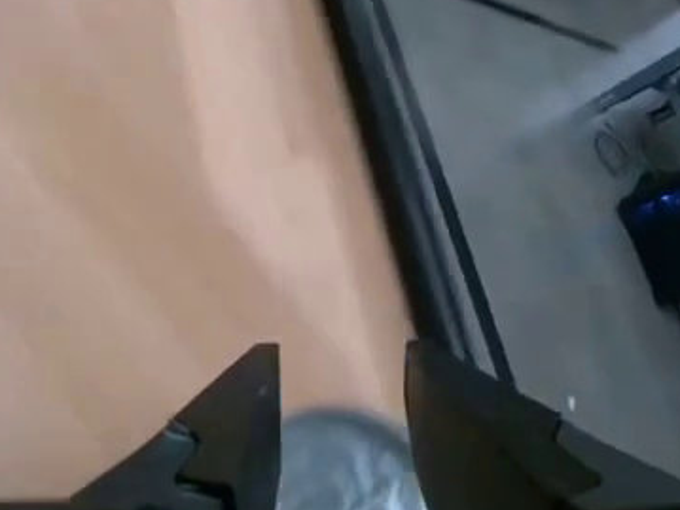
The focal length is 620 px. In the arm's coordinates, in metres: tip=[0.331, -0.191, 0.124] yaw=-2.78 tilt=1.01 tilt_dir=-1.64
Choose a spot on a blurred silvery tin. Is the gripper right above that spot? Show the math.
Blurred silvery tin: pixel (341, 495)
Spot straight below the gripper: (147, 459)
Offset right in the image ≈ 0.070 m
Offset up in the image ≈ -0.003 m
Image right, in the arm's axes = (cos(yaw), sin(yaw)) = (cos(-2.78), sin(-2.78)) = (-0.935, -0.354)
Image up, in the arm's axes = (-sin(yaw), cos(yaw)) = (0.354, -0.935)
Move = offset right × image right + offset up × image up = 0.070 × (-0.935, -0.354) + (-0.003) × (0.354, -0.935) = (-0.067, -0.022) m
New position = tip + move = (0.331, -0.191) + (-0.067, -0.022) = (0.264, -0.213) m
Distance to move = √((-0.067)² + (-0.022)²) = 0.071 m
Lined up (within 0.02 m)? 0.071 ≥ 0.02, so no
